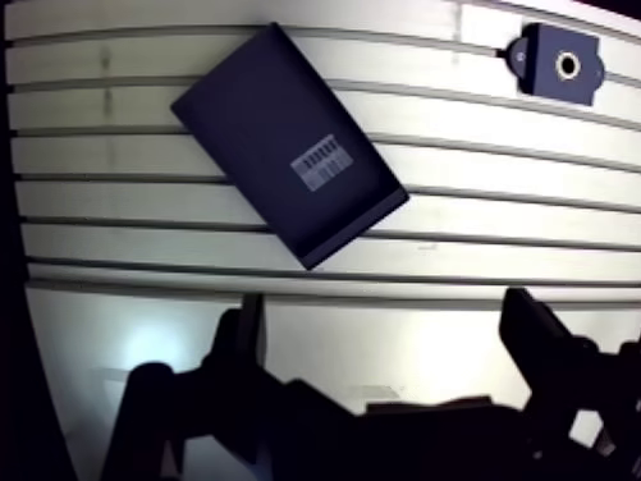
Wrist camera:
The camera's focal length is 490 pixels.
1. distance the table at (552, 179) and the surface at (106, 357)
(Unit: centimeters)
About 55.5 cm.
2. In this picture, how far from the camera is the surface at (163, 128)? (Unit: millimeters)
Somewhere near 467 mm.
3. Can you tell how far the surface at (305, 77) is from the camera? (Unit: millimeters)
Its depth is about 447 mm.
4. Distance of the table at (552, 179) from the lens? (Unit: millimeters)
About 496 mm from the camera.
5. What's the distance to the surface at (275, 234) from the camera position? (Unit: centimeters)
47.5 cm, roughly.
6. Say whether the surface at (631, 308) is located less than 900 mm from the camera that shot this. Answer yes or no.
yes
